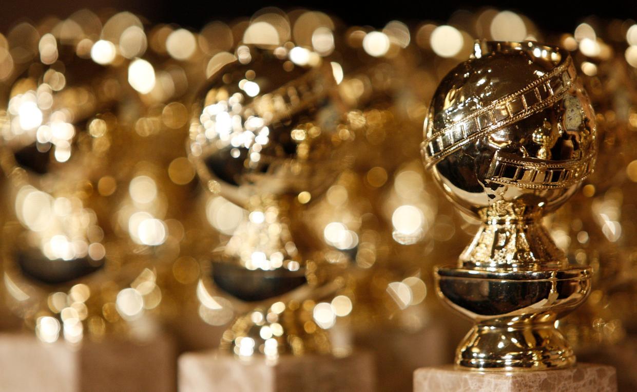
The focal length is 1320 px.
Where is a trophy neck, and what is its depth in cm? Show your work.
Pixel: (513, 246)
Edges: (467, 248), (563, 254)
Size in the image = √((563 - 467)² + (254 - 248)²) = 96 px
Real size ≈ 4.7 cm
Distance from the camera = focal length · real size / size in the image = 1320 · 4.7 / 96 = 64.6 cm
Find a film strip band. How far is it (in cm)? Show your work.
Pixel: (501, 113)
Edges: (423, 154), (575, 73)
Size in the image = √((575 - 423)² + (154 - 73)²) = 172 px
Real size ≈ 7.9 cm
Distance from the camera = focal length · real size / size in the image = 1320 · 7.9 / 172 = 60.6 cm
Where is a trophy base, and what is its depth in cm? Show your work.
Pixel: (513, 315)
Edges: (446, 302), (576, 308)
Size in the image = √((576 - 446)² + (308 - 302)²) = 130 px
Real size ≈ 6.2 cm
Distance from the camera = focal length · real size / size in the image = 1320 · 6.2 / 130 = 63.0 cm
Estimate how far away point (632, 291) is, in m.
0.807
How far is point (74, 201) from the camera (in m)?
0.897
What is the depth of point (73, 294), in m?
0.875
